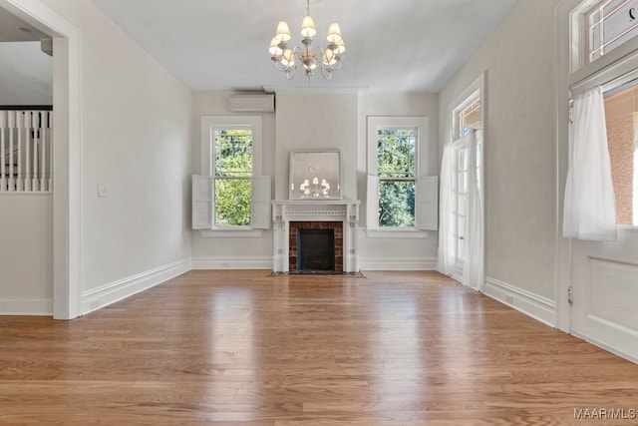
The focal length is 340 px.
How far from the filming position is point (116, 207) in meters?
3.65

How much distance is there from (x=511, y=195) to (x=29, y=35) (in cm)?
530

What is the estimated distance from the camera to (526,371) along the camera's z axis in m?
1.92

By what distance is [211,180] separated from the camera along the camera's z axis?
5797 millimetres

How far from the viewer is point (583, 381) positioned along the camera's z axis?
5.89ft

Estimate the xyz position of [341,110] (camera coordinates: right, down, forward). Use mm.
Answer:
(375, -1719, 5613)

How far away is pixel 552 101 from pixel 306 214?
3686 mm

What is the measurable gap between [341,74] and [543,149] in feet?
9.86

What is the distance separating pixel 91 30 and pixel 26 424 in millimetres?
3378

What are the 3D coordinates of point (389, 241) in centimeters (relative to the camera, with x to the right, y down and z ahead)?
(121, 50, 579)

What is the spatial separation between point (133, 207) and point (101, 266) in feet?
2.83

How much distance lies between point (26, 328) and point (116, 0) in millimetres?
3047

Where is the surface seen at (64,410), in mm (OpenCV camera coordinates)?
(-1174, 910, 1546)

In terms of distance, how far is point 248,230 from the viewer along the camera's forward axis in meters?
5.79

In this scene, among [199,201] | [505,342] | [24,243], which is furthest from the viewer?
[199,201]

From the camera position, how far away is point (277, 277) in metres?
5.03

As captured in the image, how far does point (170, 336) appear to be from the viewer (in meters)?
2.50

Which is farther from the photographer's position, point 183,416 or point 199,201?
point 199,201

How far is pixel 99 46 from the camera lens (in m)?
3.37

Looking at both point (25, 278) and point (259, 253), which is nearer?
point (25, 278)

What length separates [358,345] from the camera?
91.2 inches

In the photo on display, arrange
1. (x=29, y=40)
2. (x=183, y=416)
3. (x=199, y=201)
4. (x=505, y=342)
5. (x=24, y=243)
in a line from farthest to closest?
(x=199, y=201) → (x=29, y=40) → (x=24, y=243) → (x=505, y=342) → (x=183, y=416)

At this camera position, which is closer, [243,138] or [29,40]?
[29,40]
